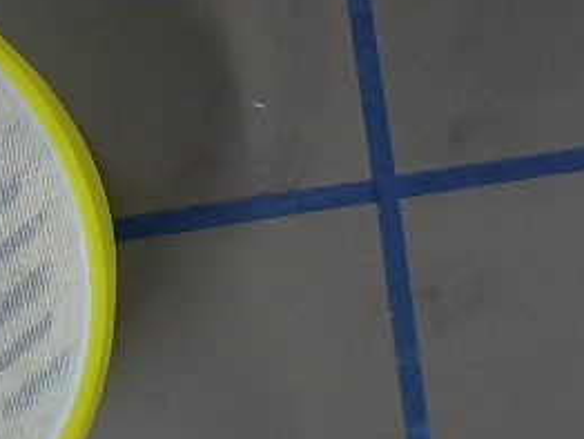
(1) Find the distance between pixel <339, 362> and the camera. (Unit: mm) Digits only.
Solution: 439
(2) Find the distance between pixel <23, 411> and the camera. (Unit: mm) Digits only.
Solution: 334
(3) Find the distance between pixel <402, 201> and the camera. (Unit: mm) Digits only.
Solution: 438
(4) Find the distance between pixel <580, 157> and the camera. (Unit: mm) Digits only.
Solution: 448
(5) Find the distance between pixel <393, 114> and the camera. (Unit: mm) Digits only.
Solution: 434
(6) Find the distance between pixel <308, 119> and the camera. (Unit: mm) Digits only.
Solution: 429
